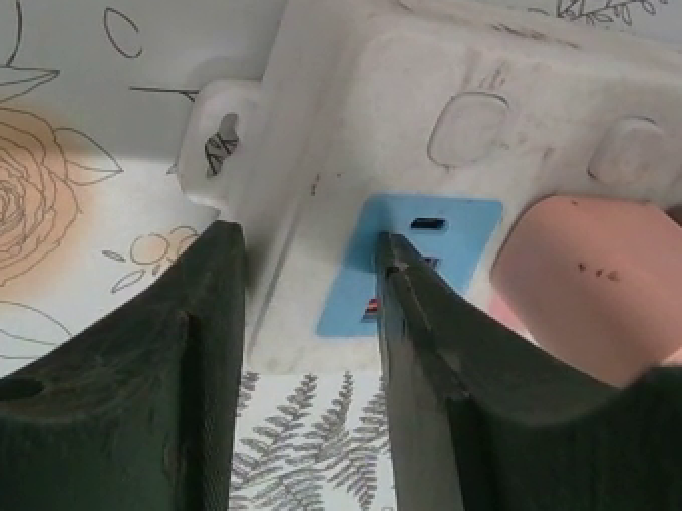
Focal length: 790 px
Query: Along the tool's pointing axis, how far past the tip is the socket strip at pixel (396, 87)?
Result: The gripper's remaining advance to be level with the socket strip at pixel (396, 87) is 1.1 centimetres.
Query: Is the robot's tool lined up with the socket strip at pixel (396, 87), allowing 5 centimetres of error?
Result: yes
